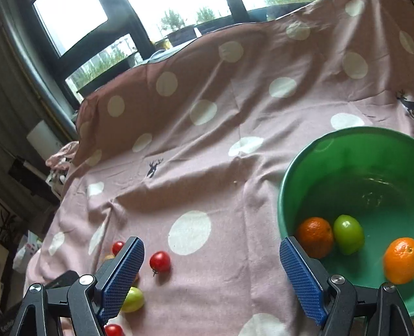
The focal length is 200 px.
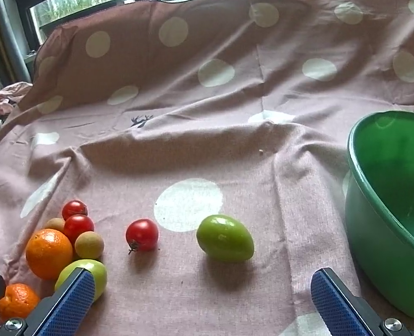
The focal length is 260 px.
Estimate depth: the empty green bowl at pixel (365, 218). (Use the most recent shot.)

~132 mm

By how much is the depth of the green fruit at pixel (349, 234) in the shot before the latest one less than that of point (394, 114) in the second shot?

51 mm

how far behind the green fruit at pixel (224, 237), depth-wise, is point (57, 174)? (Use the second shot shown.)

~91 mm

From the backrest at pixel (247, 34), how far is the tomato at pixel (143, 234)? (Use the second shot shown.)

~456 mm

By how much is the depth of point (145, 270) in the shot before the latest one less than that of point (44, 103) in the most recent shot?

272 mm

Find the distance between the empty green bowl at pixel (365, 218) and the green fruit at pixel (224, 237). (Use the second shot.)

~98 mm

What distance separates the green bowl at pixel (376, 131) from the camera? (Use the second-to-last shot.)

~169 mm

